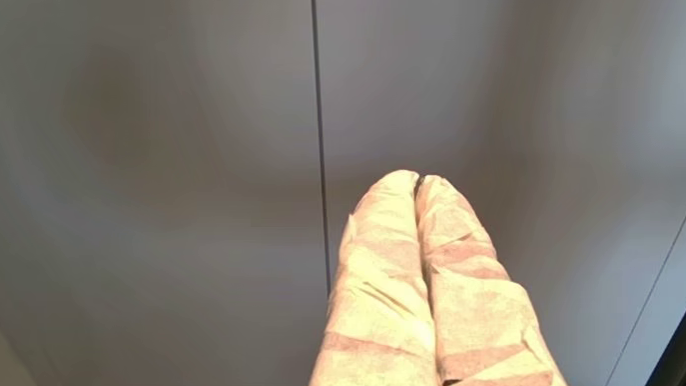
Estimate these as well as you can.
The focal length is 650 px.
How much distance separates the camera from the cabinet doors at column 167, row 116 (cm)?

Maybe 73.7 cm.

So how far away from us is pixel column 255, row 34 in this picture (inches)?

Around 26.3 in.

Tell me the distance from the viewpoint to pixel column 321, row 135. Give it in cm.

I'd say 75.3 cm.

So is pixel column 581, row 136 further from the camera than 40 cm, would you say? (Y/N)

Y.

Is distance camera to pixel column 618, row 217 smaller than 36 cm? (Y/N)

N.

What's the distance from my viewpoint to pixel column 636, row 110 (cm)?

About 72.4 cm.

